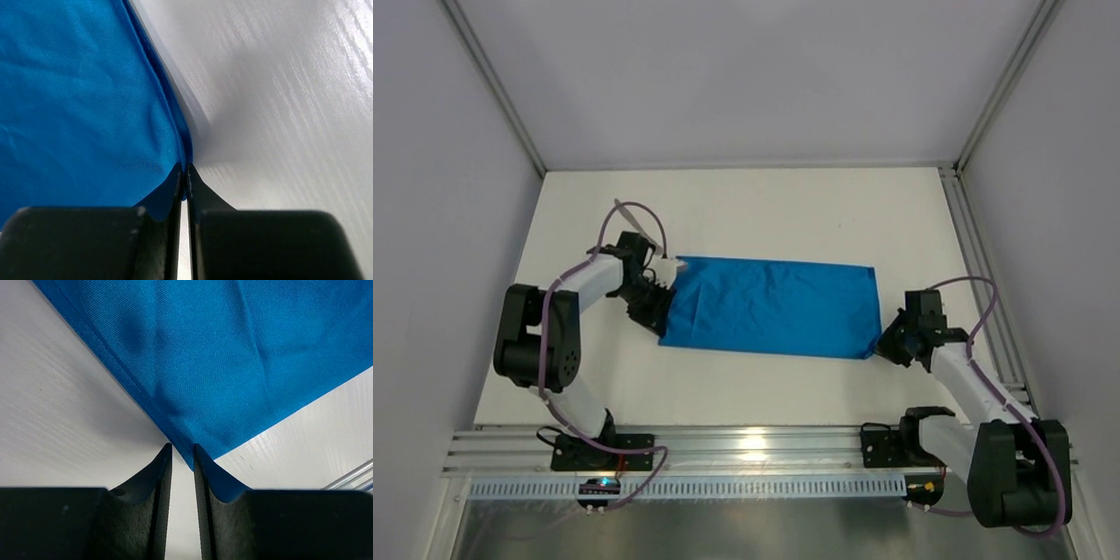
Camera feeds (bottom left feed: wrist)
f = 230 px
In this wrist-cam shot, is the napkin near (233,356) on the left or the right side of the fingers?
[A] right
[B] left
A
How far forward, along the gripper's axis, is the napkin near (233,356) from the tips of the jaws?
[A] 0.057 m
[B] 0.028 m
B
